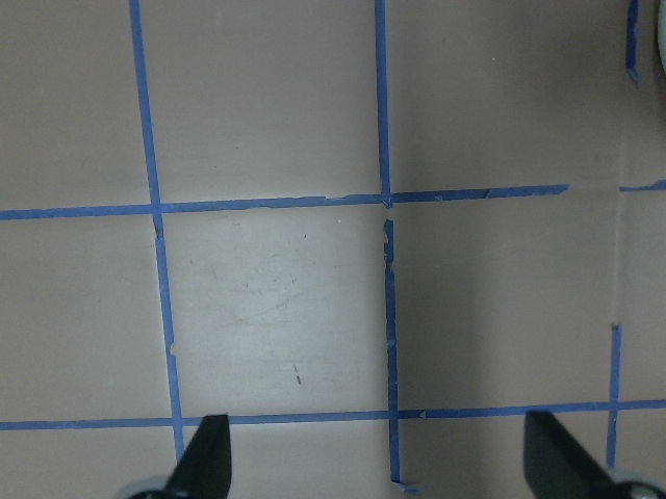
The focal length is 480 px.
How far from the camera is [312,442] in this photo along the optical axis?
0.538m

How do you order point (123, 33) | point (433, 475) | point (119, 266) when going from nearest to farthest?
point (123, 33) → point (119, 266) → point (433, 475)

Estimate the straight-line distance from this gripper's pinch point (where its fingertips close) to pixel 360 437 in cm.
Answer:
40.5

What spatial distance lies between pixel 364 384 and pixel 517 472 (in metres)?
0.201

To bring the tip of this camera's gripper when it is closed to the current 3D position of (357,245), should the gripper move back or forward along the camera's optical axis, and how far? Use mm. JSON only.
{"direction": "forward", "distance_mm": 342}

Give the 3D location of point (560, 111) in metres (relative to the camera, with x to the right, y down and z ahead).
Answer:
(0.222, -0.138, 0.477)

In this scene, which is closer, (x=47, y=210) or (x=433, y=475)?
(x=47, y=210)

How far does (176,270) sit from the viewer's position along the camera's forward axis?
50.9cm

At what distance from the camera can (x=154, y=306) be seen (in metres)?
0.516

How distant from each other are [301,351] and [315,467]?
0.450 ft

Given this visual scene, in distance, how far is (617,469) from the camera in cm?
53.9

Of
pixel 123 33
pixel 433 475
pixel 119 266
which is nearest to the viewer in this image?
pixel 123 33

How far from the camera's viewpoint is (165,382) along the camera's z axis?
0.530 meters

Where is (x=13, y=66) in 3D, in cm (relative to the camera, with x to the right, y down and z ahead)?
(-32.1, -18.5, 47.8)

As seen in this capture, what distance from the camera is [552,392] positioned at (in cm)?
52.5

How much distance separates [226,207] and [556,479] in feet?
1.388

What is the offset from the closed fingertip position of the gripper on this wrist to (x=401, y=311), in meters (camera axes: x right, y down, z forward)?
(0.057, 0.006, 0.352)

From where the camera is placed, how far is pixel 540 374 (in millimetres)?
521

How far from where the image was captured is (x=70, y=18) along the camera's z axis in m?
0.470

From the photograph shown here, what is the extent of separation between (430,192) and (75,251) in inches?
14.78

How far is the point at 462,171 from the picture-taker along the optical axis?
19.21 inches

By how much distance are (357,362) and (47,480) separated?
384mm

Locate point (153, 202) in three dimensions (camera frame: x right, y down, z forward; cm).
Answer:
(-18.8, -5.1, 49.8)

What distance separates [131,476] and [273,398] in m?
0.190

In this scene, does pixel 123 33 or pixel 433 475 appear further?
pixel 433 475

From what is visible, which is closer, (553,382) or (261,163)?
(261,163)

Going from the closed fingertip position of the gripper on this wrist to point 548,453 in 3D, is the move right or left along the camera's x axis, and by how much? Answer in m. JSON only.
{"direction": "right", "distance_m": 0.044}
